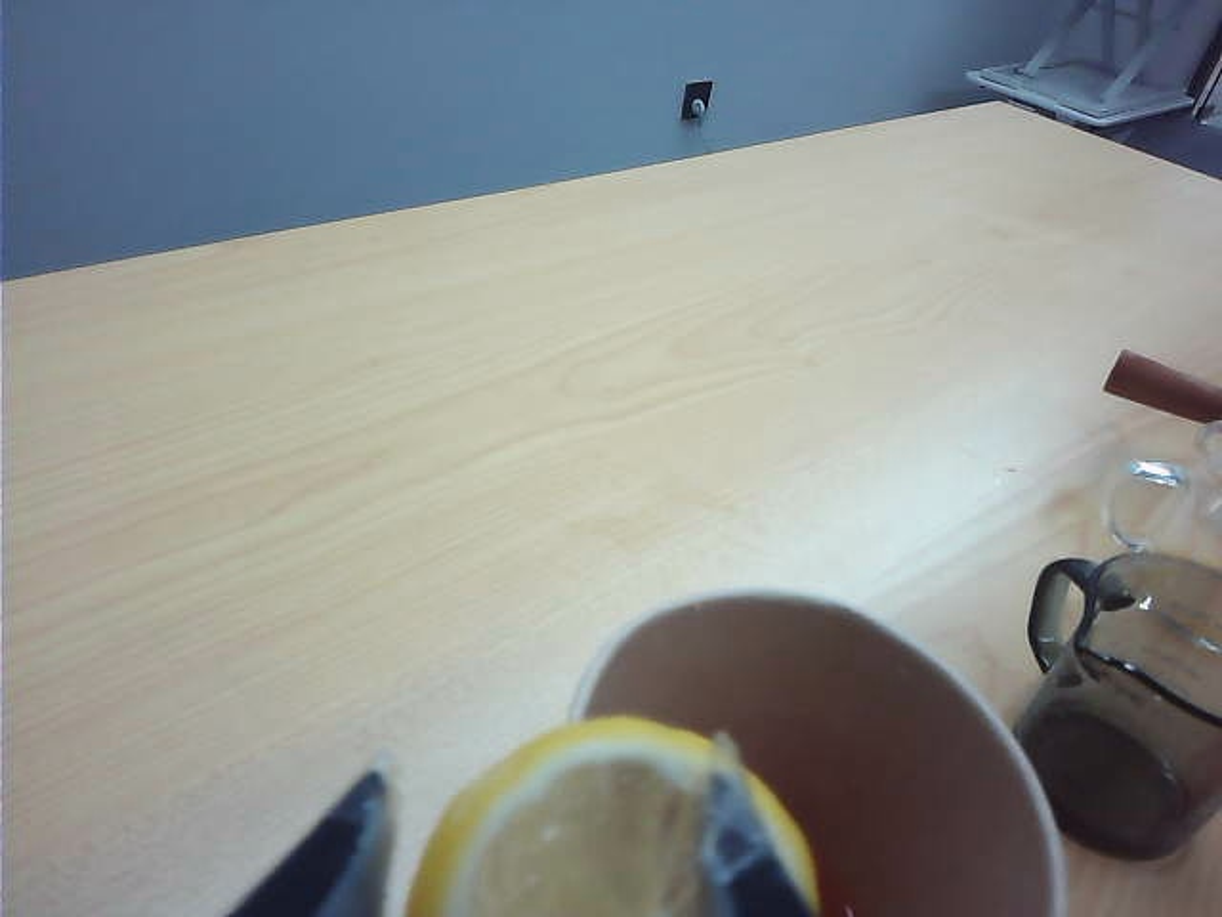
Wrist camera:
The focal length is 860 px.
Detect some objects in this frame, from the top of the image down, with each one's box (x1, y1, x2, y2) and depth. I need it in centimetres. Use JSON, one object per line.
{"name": "white metal stand", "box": [968, 0, 1195, 126], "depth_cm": 273.8}
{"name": "black wall outlet", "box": [680, 80, 714, 120], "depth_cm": 218.7}
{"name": "brown cylindrical stick", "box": [1104, 350, 1222, 422], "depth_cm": 36.3}
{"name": "clear glass mug", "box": [1104, 420, 1222, 565], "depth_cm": 36.3}
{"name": "dark glass mug", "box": [1016, 552, 1222, 860], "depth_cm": 21.6}
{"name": "white cup", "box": [571, 594, 1065, 917], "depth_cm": 15.3}

